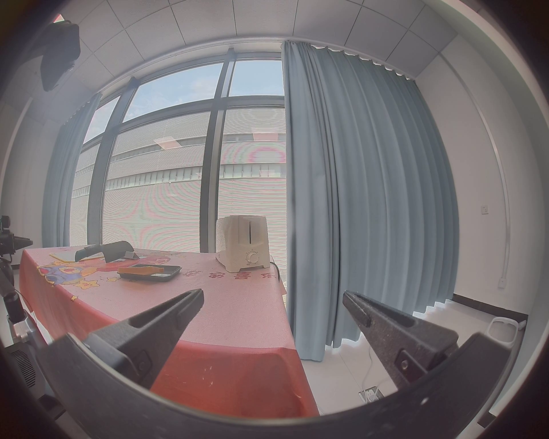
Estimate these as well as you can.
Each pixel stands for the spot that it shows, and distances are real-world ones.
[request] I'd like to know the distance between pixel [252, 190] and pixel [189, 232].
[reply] About 57.2 centimeters
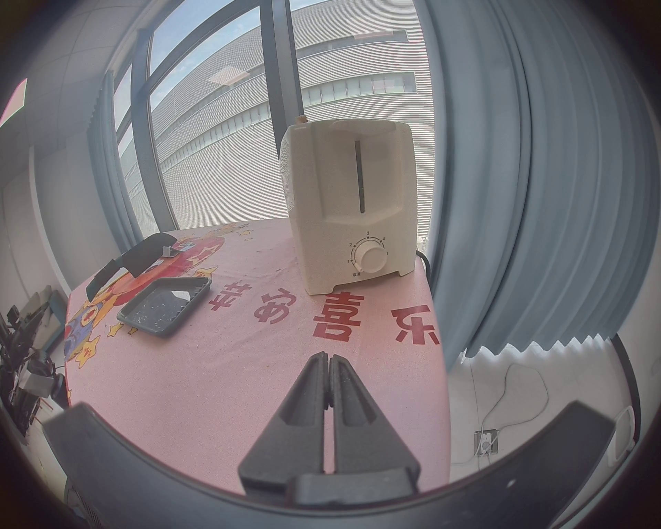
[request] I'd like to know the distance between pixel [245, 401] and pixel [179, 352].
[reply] About 9.5 centimeters
